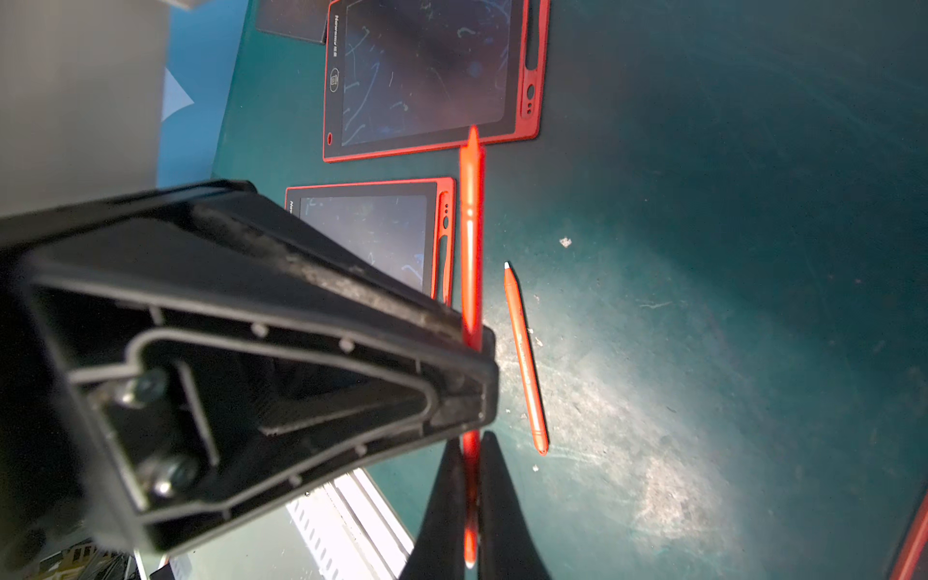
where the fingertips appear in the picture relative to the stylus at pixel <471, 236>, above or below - Below
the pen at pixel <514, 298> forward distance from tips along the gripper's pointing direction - 5.0in
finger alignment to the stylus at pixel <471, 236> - Right: 0.0in, up: 2.5in
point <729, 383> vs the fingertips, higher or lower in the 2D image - Higher
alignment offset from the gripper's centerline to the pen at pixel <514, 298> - Right: 1.2in, down: 1.0in
